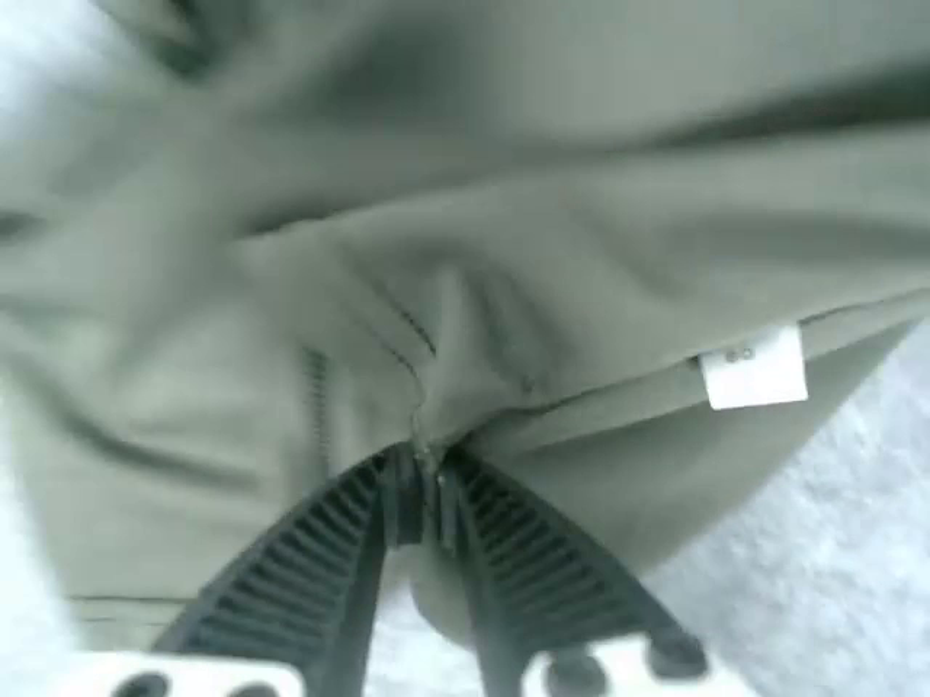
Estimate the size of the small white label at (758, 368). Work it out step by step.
Real size ≈ 2.1 cm
Endpoints: (703, 376), (802, 362)
Size in pixels = √((802 - 703)² + (376 - 362)²) = 100 px
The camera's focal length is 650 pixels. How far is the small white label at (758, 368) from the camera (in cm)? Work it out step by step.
Depth = focal length × real size / size in pixels = 650 × 2.1 / 100 = 13.7 cm
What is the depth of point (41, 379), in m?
0.170
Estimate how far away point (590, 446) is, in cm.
15.5
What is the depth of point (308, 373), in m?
0.164
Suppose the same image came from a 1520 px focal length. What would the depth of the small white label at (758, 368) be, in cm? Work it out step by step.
Depth = focal length × real size / size in pixels = 1520 × 2.1 / 100 = 31.9 cm
